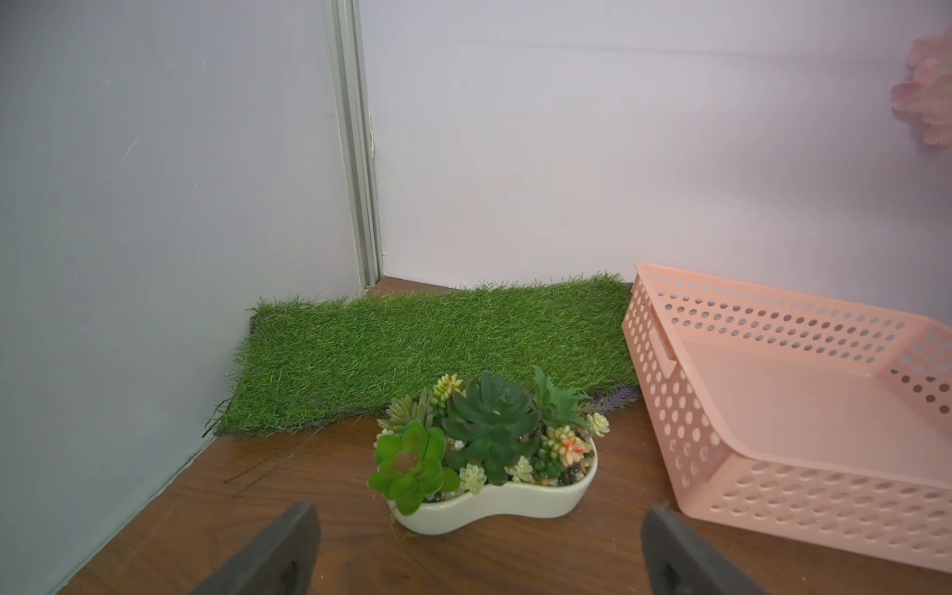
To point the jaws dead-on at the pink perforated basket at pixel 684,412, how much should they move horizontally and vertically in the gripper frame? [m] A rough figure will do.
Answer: 0.16 m right and 0.09 m down
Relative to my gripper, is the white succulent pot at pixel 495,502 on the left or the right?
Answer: right
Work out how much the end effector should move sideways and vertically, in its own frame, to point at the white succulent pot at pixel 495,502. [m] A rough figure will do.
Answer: 0.01 m right and 0.13 m down
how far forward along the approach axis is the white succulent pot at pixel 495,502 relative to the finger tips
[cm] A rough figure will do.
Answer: ~9 cm
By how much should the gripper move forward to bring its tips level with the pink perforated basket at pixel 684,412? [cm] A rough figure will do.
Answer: ~14 cm
